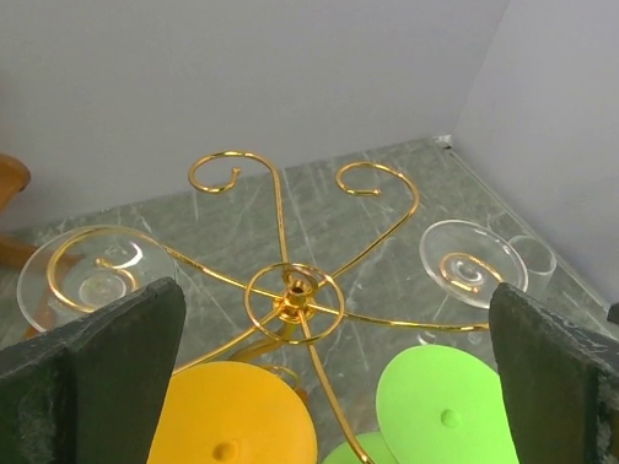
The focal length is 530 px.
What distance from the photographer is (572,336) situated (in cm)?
9.6

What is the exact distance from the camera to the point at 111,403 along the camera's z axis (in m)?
0.108

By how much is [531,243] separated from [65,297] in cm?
77.4

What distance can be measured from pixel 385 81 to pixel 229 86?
10.65 inches

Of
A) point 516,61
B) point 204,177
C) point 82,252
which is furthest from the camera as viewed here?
point 516,61

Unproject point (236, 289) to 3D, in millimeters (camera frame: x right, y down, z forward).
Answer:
(-92, 73, 694)

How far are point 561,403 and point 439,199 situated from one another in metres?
0.826

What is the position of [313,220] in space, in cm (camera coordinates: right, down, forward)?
(0.8, -1.8, 80.8)

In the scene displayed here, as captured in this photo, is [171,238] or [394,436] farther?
[171,238]

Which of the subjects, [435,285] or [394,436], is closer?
[394,436]

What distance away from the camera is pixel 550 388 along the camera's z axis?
3.86 inches

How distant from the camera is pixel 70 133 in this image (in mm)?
655

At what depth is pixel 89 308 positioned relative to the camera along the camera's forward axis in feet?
0.825

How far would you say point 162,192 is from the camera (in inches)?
30.99

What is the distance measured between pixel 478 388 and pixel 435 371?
0.076 ft

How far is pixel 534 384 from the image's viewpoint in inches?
4.22

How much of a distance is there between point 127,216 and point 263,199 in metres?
0.195

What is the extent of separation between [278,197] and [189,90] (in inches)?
7.64

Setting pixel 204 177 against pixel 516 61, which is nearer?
pixel 204 177

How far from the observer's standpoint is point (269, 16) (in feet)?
2.192

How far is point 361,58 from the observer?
78.9 cm

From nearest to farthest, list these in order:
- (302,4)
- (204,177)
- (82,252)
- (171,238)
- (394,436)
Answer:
(394,436) → (82,252) → (302,4) → (171,238) → (204,177)

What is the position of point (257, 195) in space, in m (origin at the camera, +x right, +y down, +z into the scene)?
(-0.078, -0.056, 0.823)
